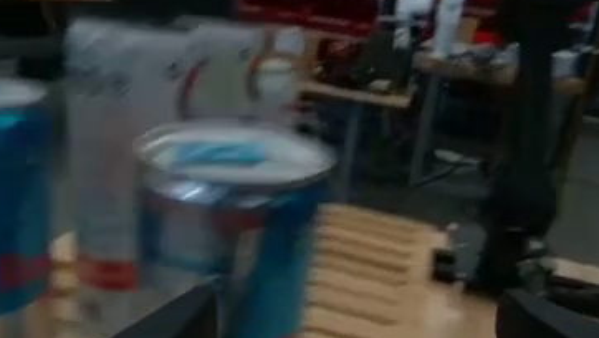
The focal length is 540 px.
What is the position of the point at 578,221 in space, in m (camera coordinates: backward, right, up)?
(-3.594, 1.926, -0.359)

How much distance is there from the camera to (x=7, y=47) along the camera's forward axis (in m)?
3.569

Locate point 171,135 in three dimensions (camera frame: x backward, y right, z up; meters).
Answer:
(-0.151, -0.035, 0.009)

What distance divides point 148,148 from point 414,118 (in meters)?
3.040

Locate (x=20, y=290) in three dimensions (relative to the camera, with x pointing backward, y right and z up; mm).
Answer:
(-182, -95, -42)

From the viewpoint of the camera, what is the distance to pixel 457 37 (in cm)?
283.2

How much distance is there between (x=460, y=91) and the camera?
3414mm

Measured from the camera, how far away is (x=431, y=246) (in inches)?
17.17

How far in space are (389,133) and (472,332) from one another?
3076 millimetres

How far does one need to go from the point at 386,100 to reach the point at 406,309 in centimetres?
269.8

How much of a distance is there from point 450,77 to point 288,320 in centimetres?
287.5

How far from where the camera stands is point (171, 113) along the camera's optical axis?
244 millimetres

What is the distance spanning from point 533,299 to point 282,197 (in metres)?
0.060

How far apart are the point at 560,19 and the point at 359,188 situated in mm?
2822

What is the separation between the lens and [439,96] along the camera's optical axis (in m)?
2.929

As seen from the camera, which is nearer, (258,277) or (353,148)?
(258,277)

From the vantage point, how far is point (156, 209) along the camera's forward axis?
0.131 meters

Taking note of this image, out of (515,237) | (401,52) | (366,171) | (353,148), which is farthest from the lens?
(366,171)

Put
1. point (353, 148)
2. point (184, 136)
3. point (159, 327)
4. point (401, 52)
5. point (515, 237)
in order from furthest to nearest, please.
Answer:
point (353, 148) > point (401, 52) > point (515, 237) > point (184, 136) > point (159, 327)

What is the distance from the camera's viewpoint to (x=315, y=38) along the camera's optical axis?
10.513 feet

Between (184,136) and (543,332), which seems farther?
(184,136)

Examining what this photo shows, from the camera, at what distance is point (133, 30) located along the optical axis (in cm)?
22.9

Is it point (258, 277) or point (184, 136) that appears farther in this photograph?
point (184, 136)
